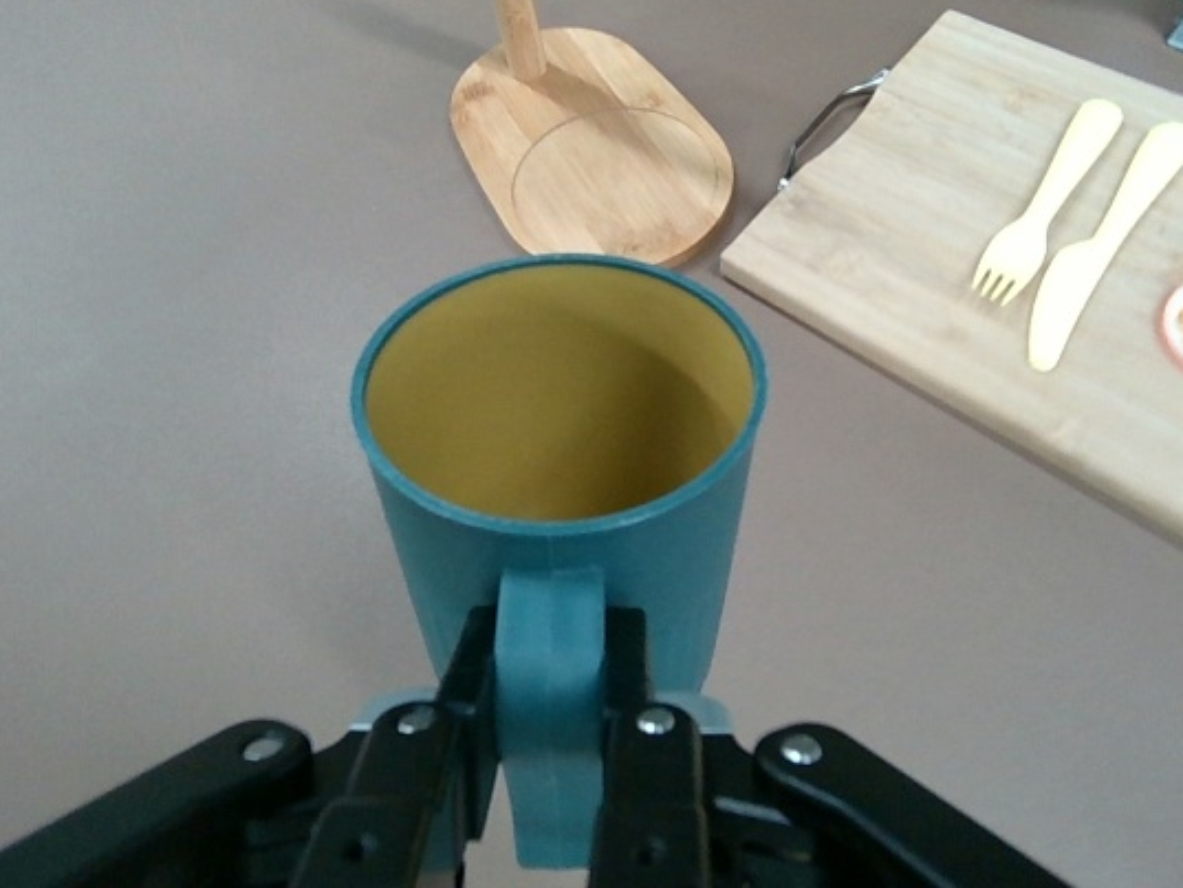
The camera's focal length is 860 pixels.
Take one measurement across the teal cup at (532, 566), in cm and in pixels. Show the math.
Real size ≈ 6.7 cm
Edges: (415, 604), (740, 499)
Size in the image = √((740 - 415)² + (604 - 499)²) = 342 px
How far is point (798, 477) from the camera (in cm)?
39.8
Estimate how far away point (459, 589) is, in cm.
15.2
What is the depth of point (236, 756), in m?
0.108
